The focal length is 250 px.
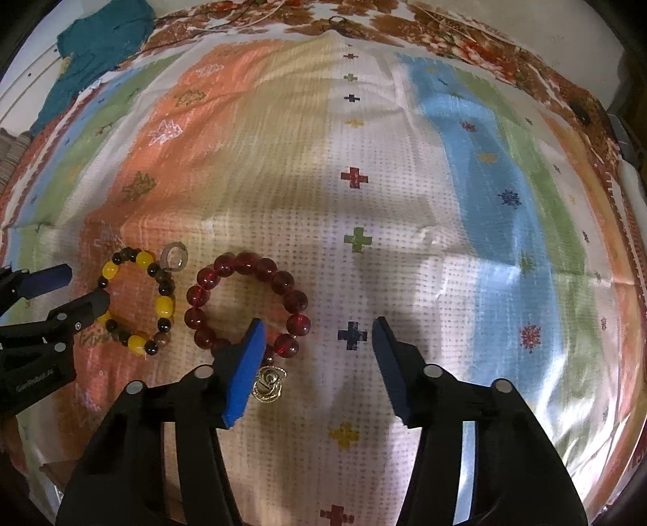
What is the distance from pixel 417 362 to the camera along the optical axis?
0.269 feet

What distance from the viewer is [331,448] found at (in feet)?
0.351

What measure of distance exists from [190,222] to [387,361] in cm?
14.3

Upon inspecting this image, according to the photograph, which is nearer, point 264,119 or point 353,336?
point 353,336

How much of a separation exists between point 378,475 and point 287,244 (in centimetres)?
14.7

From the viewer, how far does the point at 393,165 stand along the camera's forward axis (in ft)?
0.582

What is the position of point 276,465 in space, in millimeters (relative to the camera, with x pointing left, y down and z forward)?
(26, 112, 104)

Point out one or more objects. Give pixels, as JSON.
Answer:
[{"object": "red bead bracelet", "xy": [282, 279]}, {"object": "silver ring", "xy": [174, 257]}]

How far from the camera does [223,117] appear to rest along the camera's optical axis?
198 millimetres

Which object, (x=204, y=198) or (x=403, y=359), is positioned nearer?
(x=403, y=359)

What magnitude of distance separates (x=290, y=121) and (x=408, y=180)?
4.50 inches

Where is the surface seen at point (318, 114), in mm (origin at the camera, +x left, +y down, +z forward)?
(5, -137, 198)

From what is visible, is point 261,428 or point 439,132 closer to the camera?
point 261,428

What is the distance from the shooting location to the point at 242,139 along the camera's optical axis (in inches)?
7.24

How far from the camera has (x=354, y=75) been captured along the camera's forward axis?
0.234 meters

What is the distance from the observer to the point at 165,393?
0.065 meters

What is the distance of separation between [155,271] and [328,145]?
15.9 cm

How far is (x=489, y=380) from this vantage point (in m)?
0.123
